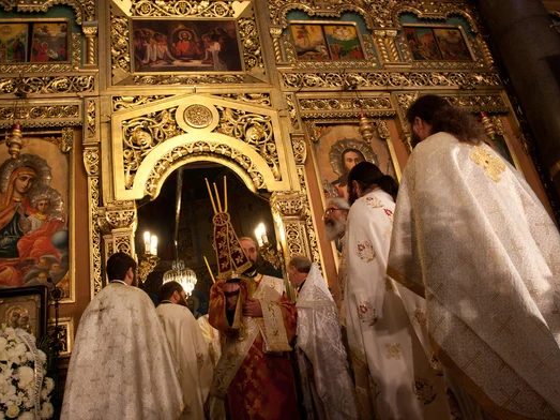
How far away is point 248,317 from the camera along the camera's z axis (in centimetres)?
416

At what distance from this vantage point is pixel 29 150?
5905 millimetres

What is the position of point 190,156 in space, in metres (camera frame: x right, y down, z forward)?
(-1.10, -0.65, 6.17)

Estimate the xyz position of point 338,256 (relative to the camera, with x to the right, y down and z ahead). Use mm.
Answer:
(682, 541, 5885)

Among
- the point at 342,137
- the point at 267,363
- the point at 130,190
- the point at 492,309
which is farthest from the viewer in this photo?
the point at 342,137

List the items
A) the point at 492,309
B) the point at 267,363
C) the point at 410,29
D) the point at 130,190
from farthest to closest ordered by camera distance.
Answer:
the point at 410,29 > the point at 130,190 > the point at 267,363 > the point at 492,309

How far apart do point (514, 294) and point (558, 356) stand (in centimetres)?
27

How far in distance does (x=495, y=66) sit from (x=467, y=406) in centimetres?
694

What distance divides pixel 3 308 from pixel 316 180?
12.2 ft

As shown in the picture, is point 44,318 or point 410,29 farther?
point 410,29

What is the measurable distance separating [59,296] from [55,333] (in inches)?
14.4

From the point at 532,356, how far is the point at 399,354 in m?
1.11

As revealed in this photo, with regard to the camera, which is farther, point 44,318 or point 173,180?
point 173,180

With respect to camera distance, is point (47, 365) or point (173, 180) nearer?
point (47, 365)

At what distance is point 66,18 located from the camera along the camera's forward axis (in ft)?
22.5

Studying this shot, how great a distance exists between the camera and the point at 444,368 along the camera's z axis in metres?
2.30

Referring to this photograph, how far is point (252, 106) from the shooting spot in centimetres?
656

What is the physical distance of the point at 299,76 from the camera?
7073 mm

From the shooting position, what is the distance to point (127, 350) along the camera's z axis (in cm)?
357

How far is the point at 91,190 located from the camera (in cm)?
570

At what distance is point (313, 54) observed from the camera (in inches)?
291

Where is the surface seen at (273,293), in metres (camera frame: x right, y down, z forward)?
(-0.06, 0.74, 4.53)

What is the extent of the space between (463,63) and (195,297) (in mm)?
5356
